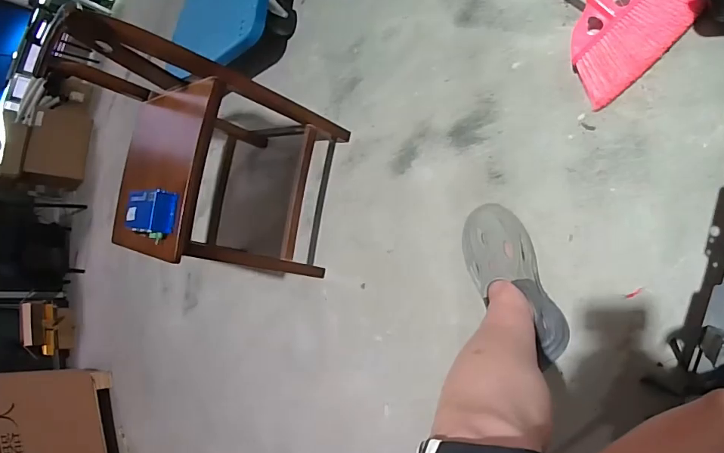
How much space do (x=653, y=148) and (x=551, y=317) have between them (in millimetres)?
349

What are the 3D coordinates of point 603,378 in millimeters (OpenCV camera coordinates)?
(394, 255, 668)

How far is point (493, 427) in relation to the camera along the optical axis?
350mm

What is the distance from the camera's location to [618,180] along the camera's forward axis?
2.332 feet

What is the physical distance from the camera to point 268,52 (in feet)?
4.426

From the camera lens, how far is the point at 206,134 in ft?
2.699

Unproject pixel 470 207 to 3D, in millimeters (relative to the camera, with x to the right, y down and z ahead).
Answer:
(210, -37, 886)

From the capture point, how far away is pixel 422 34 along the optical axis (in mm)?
1038

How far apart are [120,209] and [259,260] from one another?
387mm

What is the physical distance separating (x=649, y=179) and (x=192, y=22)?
1398 millimetres

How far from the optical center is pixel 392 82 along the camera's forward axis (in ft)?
3.510

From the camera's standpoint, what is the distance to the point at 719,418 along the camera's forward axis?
0.313 meters

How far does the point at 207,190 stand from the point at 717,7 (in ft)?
4.805

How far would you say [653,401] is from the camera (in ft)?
2.006

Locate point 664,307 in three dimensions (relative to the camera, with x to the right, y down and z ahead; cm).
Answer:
(48.1, 12.5, 62.3)

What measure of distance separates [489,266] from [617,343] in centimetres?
25.7

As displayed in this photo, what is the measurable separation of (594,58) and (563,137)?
161mm

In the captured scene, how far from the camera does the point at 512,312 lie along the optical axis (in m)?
0.618
